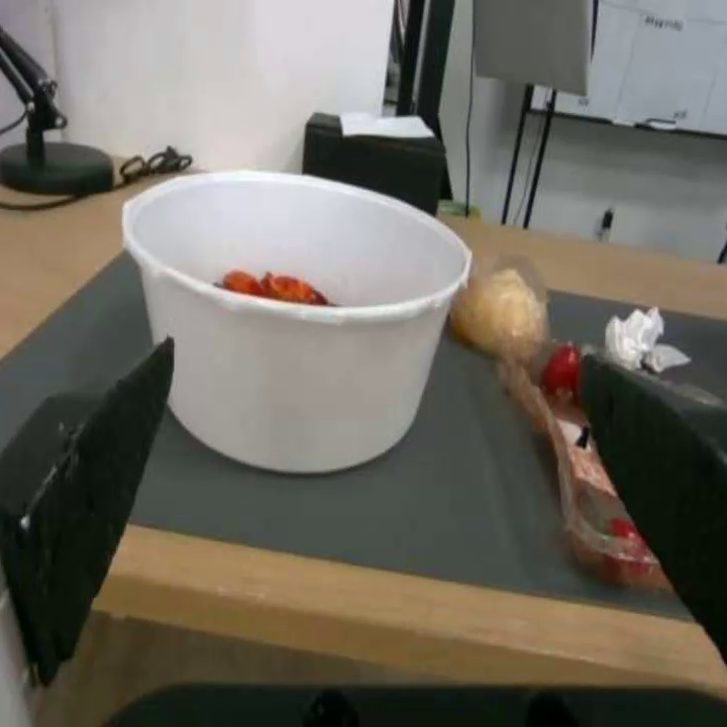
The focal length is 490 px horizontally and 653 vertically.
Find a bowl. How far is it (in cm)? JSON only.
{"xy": [295, 333], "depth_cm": 23.2}
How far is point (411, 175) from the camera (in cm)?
65.8
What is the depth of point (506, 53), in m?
1.774
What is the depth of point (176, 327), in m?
0.255
